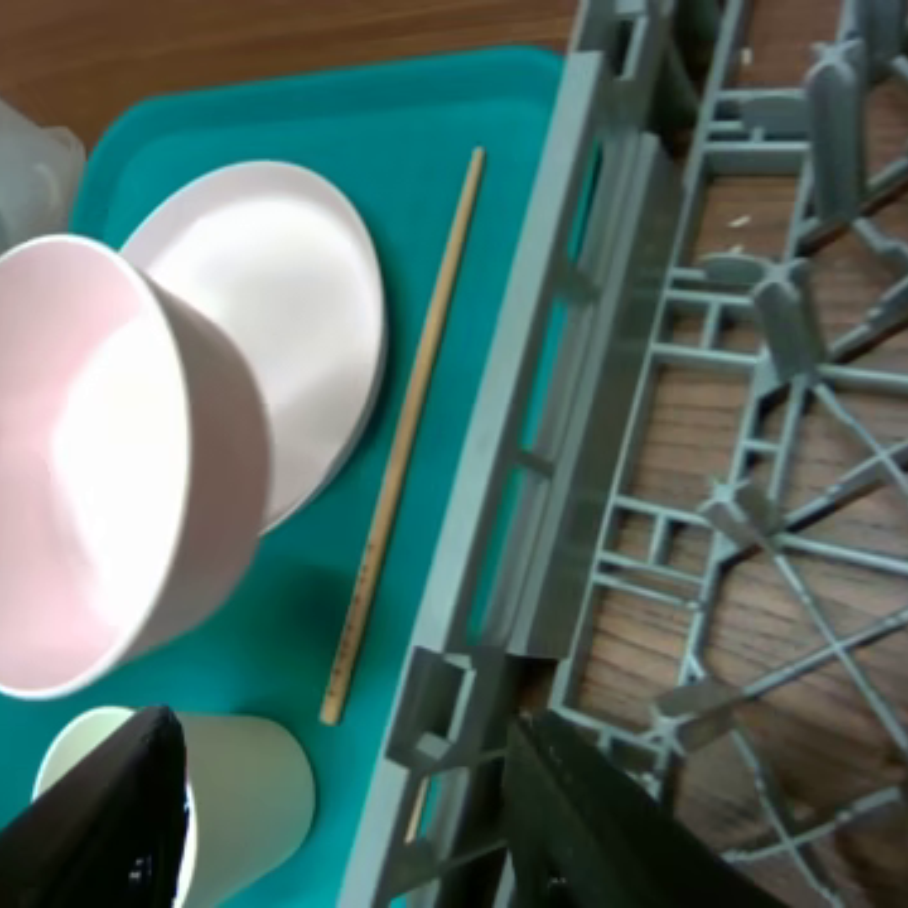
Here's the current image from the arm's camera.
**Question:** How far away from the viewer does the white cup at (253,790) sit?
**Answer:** About 0.284 meters

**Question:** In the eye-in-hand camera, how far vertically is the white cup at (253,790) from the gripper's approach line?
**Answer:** Down: 0.155 meters

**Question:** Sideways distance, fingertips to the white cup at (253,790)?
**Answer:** Left: 0.032 meters

